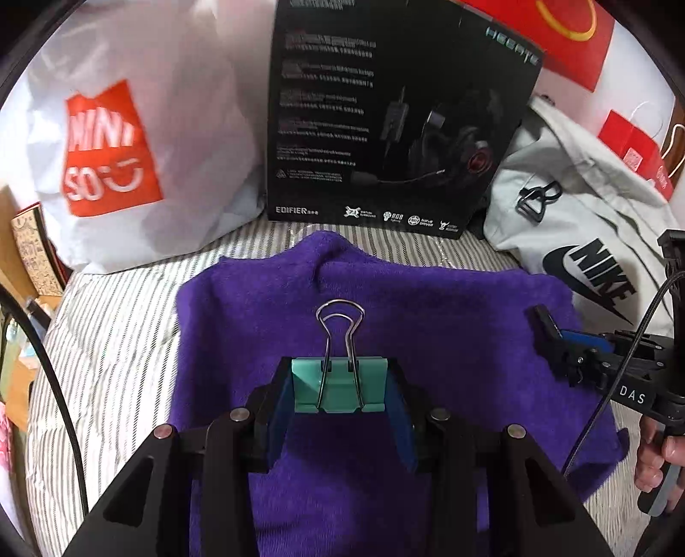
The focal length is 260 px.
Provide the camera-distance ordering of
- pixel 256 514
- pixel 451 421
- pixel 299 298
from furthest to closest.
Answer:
1. pixel 299 298
2. pixel 256 514
3. pixel 451 421

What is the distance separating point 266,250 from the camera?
225mm

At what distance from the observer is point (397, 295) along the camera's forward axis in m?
0.188

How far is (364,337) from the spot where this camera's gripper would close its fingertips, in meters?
0.053

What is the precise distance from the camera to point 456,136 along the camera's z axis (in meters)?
0.174

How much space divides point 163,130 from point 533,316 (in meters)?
0.315

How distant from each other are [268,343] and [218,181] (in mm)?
127

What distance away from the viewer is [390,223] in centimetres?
25.5

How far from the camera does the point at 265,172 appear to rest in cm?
21.8

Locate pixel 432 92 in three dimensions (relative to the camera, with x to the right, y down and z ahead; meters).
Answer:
(0.070, -0.154, 0.144)

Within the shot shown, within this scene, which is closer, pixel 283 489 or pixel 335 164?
pixel 283 489

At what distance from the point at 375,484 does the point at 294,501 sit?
0.047 metres

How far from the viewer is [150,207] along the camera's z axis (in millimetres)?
132

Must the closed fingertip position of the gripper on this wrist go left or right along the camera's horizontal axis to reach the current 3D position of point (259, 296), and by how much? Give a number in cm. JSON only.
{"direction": "left", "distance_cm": 5.0}

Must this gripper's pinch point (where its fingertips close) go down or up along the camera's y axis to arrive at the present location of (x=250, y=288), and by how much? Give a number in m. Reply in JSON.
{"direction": "up", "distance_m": 0.040}

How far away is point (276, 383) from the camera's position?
0.093m

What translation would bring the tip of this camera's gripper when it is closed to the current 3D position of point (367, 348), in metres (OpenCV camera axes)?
(0.019, 0.000, 0.045)

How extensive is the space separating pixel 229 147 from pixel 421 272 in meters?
0.169

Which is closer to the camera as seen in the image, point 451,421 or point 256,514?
point 451,421

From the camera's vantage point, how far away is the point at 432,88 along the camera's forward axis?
5.55 inches

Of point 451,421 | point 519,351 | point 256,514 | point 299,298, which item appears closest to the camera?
point 451,421

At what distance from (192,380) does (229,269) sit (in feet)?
0.245

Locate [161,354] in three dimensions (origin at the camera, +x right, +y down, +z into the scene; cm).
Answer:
(-12.8, 4.1, 15.6)

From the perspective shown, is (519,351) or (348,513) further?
(519,351)

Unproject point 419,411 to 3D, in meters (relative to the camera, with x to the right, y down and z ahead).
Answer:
(0.025, 0.036, 0.075)

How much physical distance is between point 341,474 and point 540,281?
242 millimetres

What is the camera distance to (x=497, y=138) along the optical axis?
16.9 centimetres
